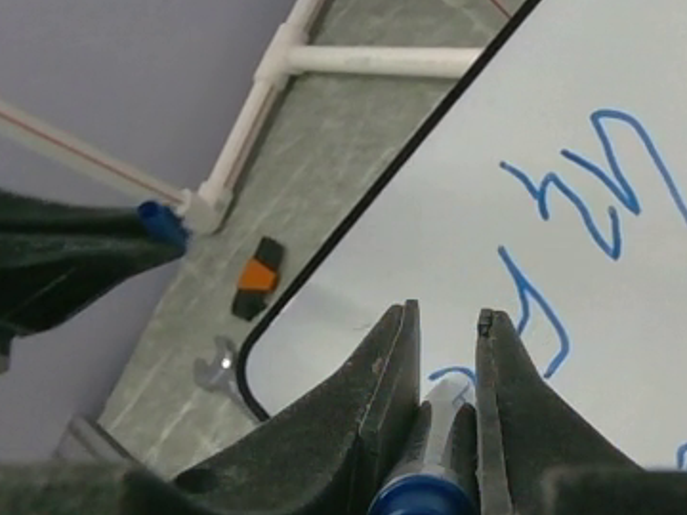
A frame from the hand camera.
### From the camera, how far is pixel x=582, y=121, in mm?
360

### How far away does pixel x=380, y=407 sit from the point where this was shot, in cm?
9.9

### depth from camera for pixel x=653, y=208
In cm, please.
34.6

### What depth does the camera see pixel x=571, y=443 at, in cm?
8.4

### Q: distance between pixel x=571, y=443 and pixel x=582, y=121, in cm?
30.0

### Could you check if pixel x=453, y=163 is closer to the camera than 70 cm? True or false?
true

